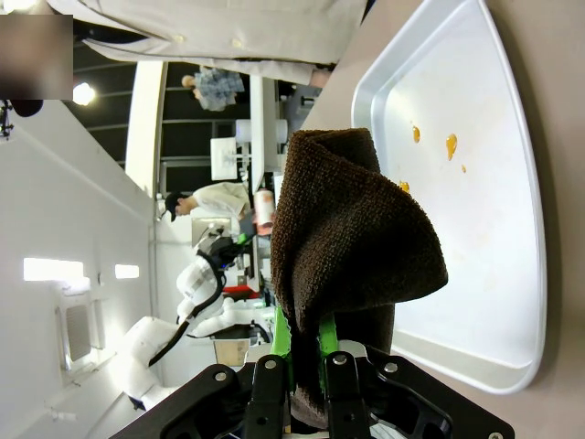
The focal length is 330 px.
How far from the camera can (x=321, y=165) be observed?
0.371 feet

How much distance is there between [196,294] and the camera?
1086 millimetres

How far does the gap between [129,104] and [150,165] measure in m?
1.236

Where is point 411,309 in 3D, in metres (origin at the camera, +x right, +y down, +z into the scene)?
(0.142, 0.100, 0.375)

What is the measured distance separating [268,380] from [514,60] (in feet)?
0.891

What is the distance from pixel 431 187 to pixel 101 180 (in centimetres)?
390.5

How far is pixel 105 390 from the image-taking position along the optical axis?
2783 millimetres

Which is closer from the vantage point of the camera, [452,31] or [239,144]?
[452,31]

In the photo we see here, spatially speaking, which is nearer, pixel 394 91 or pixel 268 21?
pixel 394 91

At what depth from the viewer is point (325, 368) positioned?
0.095 metres

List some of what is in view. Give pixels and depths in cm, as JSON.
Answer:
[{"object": "tray", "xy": [494, 230], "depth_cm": 24.4}, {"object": "brown cloth", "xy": [352, 230], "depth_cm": 11.1}]

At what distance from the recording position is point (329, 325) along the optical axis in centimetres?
11.8

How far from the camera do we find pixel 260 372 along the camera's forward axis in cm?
9.5

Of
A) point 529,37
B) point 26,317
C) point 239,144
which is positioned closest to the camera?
point 529,37

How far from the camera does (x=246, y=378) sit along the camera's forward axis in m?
0.098

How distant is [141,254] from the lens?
481.6 centimetres

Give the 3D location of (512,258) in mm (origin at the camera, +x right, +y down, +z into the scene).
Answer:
(172, 25, 222)

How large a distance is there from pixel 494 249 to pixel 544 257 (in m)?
0.070
